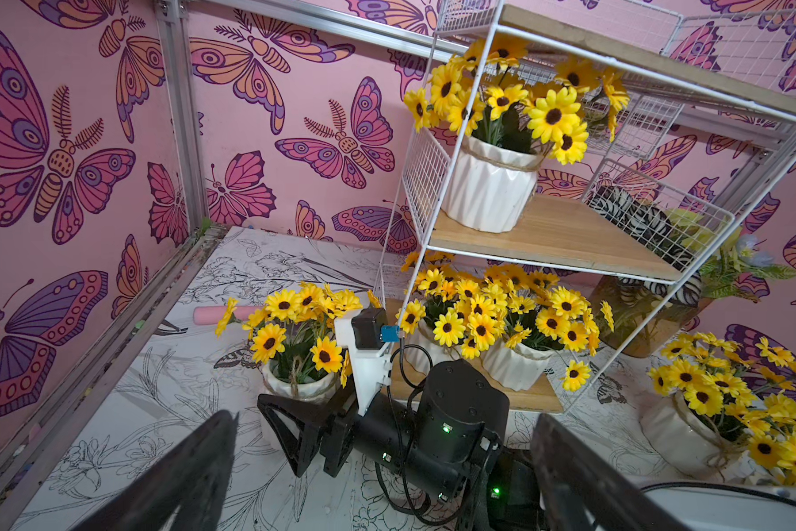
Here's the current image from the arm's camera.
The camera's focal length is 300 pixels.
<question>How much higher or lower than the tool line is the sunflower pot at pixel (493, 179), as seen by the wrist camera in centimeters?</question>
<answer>2.2 up</answer>
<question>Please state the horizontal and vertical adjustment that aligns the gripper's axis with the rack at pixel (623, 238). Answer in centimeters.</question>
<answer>30.7 right, 6.1 down</answer>
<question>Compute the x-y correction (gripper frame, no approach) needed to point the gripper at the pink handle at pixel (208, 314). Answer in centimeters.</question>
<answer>26.5 left, 18.4 down</answer>
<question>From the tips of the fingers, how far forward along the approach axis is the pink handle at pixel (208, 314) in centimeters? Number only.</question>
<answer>30.3</answer>
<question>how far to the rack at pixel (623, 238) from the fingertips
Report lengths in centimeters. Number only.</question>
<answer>42.4</answer>
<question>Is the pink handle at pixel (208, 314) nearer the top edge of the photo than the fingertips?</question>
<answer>yes</answer>
